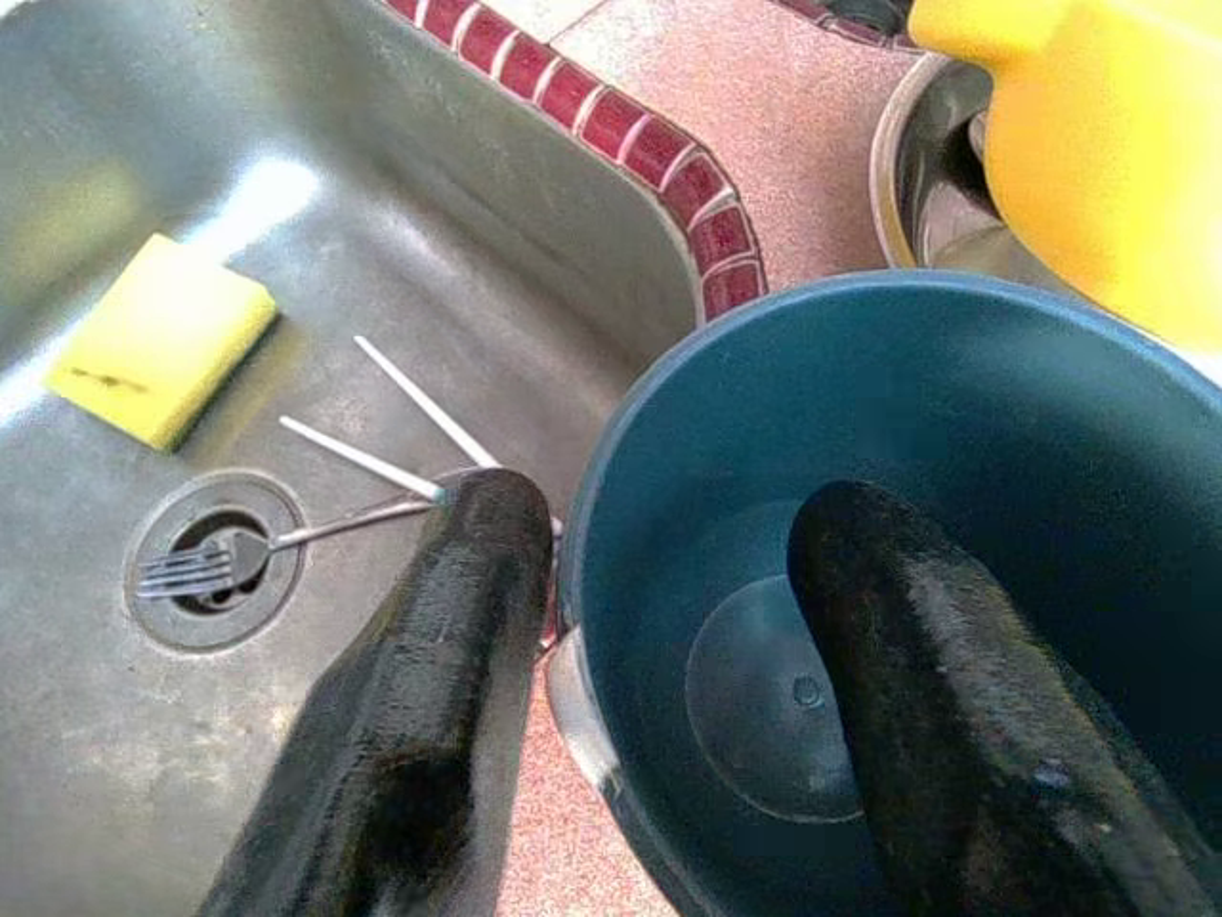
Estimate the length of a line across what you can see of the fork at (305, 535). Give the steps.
Physical size ≈ 13.9 cm
Edge pixels: (135, 592), (414, 499)
Apparent size = √((414 − 135)² + (592 − 499)²) = 294 px
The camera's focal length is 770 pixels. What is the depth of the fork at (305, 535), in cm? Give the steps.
Distance = focal length × physical size ÷ apparent size = 770 × 13.9 ÷ 294 = 36.4 cm
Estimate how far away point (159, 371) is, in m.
0.367
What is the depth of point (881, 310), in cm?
9.6
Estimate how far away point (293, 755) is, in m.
0.059
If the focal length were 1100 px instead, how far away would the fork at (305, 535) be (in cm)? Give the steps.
Distance = focal length × physical size ÷ apparent size = 1100 × 13.9 ÷ 294 = 52.0 cm
